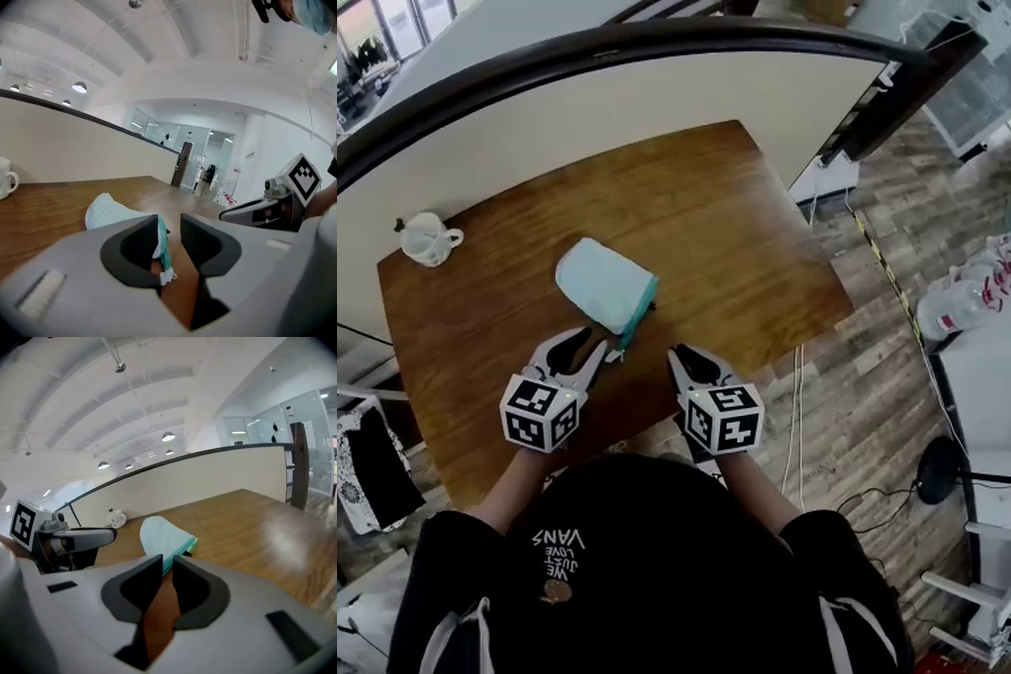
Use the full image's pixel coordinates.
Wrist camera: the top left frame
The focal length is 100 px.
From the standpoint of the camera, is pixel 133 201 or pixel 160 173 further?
pixel 160 173

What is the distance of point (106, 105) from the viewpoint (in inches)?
116.61

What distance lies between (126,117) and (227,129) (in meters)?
3.54

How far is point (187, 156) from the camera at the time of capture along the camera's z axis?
1.81m

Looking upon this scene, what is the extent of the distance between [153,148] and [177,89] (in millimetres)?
1948

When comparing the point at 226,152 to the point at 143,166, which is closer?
the point at 143,166

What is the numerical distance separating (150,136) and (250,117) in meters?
3.80

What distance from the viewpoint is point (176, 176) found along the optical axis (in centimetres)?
175.7

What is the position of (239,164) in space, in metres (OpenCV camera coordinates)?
(2.032, -0.097, 2.461)

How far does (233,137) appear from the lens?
10.057ft

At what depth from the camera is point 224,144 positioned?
3.57 m

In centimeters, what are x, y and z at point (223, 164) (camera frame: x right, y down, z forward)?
(211.4, -13.5, 352.3)

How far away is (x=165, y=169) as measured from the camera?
1.03 m

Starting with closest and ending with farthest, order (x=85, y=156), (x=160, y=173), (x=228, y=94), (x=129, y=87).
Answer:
1. (x=85, y=156)
2. (x=160, y=173)
3. (x=228, y=94)
4. (x=129, y=87)

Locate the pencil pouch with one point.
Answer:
(109, 210)

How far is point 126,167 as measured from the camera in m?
0.57

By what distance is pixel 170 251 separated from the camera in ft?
0.62

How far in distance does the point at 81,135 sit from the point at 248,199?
80.93 inches
